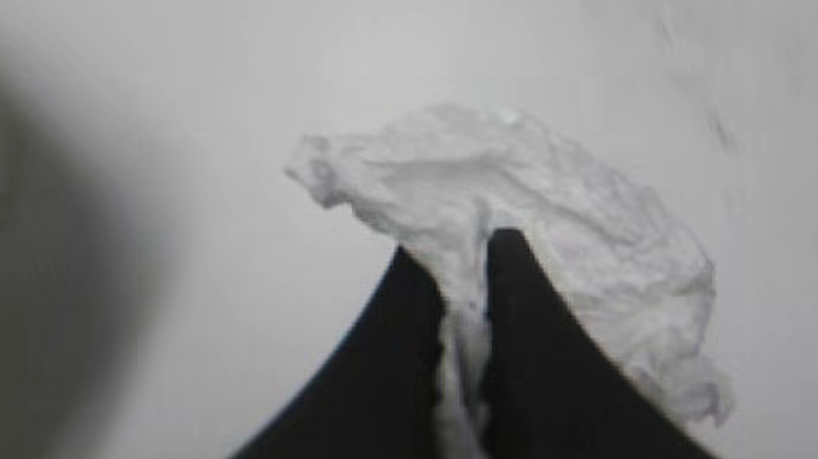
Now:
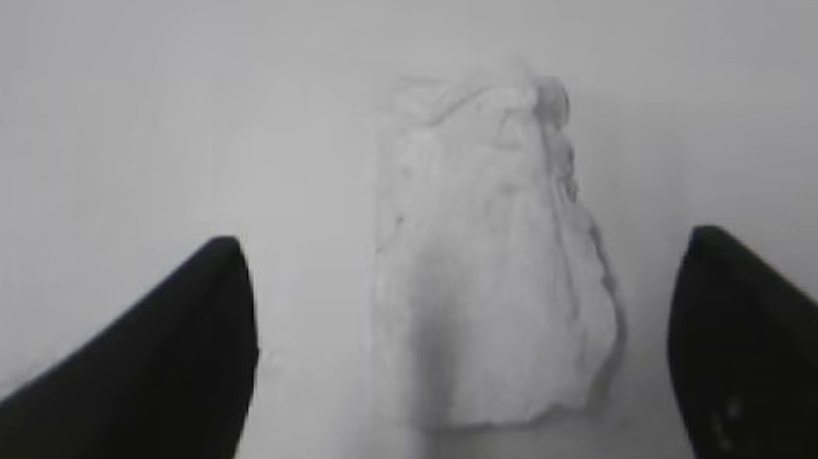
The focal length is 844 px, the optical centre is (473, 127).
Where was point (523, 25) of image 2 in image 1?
out of view
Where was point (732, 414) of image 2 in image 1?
on the gripper
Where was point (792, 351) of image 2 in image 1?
on the gripper
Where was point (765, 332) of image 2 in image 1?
on the gripper
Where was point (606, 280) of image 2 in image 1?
out of view
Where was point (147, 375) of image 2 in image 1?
on the gripper
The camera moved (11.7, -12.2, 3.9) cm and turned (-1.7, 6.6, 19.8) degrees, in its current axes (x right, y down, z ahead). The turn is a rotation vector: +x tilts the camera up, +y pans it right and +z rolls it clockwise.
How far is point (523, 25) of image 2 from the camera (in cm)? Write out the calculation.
In image 1: out of view, so can't triangulate
Depth by eye ≈ 21.9 cm
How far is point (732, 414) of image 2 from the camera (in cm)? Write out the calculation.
In image 1: it moves with the camera, so can't triangulate
Depth by eye ≈ 10.0 cm
